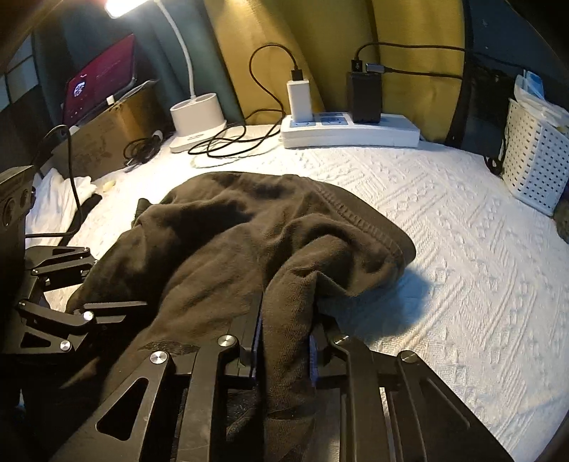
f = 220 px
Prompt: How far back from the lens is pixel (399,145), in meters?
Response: about 0.240m

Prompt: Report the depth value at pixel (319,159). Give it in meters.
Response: about 0.238m

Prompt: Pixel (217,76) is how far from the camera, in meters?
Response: about 0.289m

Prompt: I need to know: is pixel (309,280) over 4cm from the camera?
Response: yes

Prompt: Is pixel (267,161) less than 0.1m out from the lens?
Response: no

